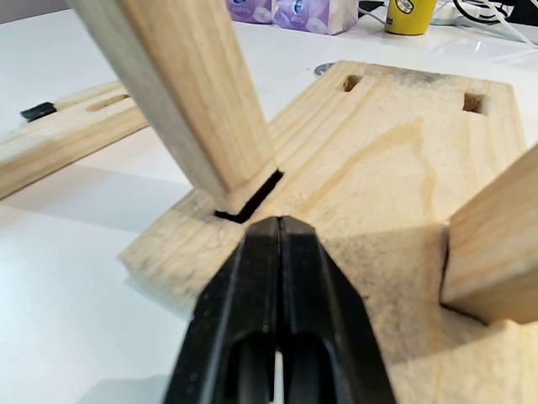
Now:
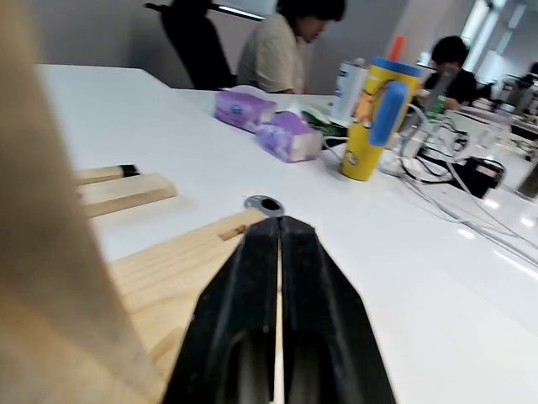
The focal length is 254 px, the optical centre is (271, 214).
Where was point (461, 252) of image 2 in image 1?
out of view
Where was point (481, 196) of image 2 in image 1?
out of view
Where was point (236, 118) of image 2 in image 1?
[241, 9]
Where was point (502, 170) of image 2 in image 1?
out of view
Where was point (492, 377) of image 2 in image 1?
out of view
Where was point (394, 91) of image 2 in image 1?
out of view
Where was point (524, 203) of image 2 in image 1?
out of view
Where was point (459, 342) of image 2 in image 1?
out of view
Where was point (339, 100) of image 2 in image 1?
out of view
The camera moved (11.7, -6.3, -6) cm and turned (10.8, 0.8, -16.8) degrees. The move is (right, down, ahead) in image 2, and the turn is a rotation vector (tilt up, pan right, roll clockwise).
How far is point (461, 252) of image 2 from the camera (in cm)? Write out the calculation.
Same point in image 1: out of view, so can't triangulate
Depth ≈ 39.1 cm
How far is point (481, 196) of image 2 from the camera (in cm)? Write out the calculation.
Same point in image 1: out of view, so can't triangulate
Depth ≈ 58.4 cm
